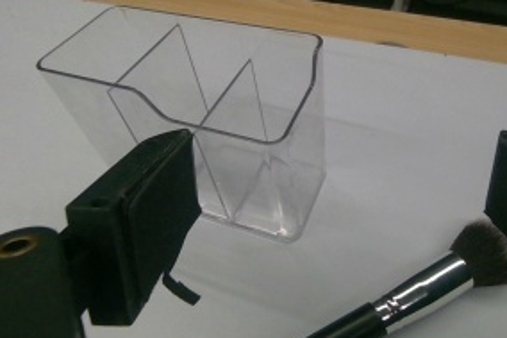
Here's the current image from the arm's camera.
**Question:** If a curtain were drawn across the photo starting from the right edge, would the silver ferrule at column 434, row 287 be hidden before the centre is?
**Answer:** yes

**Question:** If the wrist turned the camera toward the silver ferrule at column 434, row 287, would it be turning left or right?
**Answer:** right

